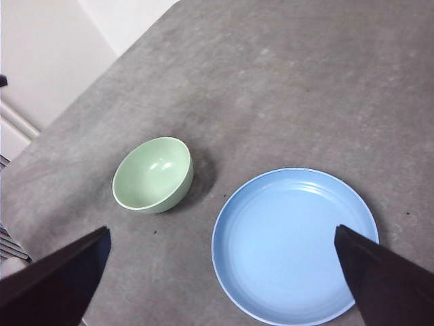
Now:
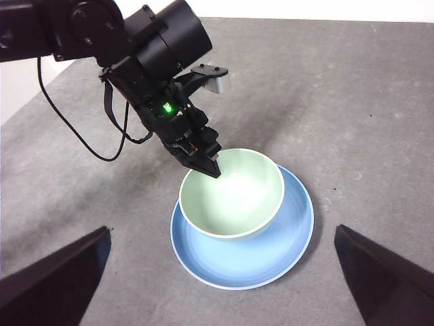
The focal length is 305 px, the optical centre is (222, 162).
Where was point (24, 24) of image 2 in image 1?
moved
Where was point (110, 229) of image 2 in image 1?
[153, 232]
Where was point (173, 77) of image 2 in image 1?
moved
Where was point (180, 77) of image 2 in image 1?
moved
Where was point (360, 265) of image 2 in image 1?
on the gripper
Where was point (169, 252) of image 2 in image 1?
[210, 265]
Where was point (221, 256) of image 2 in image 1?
[265, 280]
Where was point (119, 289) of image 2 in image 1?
[158, 299]
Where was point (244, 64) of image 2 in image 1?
[305, 51]
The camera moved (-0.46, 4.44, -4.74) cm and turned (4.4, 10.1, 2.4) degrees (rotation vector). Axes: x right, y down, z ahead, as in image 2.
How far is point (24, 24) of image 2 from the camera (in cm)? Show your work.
In image 1: it moved, so can't triangulate
Depth by eye ≈ 25.2 cm
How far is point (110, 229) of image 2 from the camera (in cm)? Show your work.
In image 1: (153, 232)
Lens distortion: small
Without the rotation = (153, 232) rotated by (-4.4, -10.1, -2.4) degrees = (95, 266)
Parallax in y = 266 - 229 = 37 px
Pixels from centre = 266 - 162 = 104 px
Depth = (focal length × move down - pixels from centre × move ahead) / parallax = (305 × 4.44 - 104 × (-4.74)) / 37 = (1354.2 - (-492.96)) / 37 = 1847.16 / 37 = 49.9 cm
